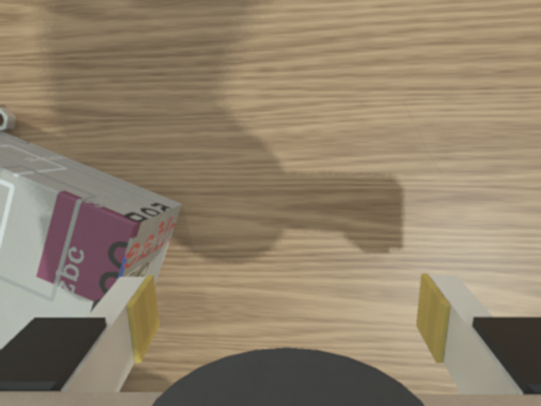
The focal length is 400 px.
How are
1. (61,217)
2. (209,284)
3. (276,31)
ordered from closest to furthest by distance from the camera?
(61,217), (276,31), (209,284)

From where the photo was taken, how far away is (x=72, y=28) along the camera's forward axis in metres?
0.171

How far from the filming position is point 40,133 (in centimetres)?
18.1

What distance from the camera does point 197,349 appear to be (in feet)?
0.614

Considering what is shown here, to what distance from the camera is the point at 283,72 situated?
0.161 m

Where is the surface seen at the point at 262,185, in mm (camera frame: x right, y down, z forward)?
(-3, -7, 170)

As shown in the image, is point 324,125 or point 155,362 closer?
point 324,125

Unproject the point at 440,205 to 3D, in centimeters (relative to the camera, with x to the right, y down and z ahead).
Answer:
(6.8, 0.1, 16.1)

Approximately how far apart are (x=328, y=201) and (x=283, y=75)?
2.15 inches

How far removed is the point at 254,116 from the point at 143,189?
0.192 ft

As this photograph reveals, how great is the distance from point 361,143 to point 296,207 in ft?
0.124

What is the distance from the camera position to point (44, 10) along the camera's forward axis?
172mm

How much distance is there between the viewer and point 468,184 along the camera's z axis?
158mm

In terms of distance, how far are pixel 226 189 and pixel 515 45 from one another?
0.408 ft

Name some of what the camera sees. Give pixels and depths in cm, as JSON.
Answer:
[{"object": "box", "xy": [70, 235], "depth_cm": 13.9}, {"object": "nut", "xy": [7, 120], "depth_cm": 17.7}]

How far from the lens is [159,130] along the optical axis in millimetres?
173

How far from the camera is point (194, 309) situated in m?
0.184

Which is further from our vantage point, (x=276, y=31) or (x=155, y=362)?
(x=155, y=362)
